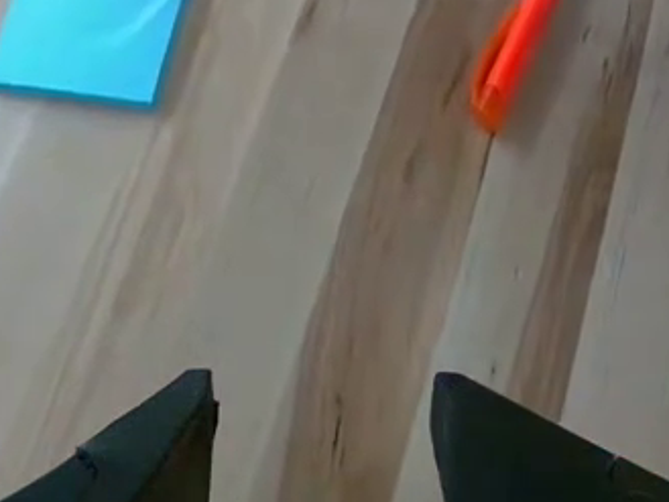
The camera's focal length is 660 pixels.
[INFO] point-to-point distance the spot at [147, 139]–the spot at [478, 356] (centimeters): 15
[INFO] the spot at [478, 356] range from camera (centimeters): 22
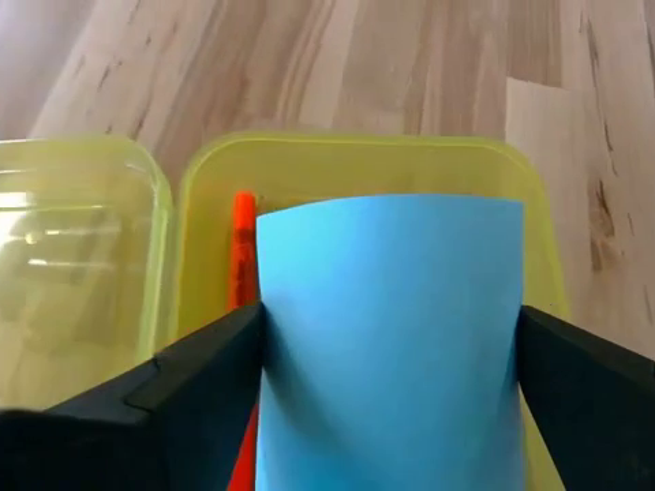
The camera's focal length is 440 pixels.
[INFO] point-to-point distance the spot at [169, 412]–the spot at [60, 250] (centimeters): 16
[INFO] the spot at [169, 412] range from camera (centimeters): 6
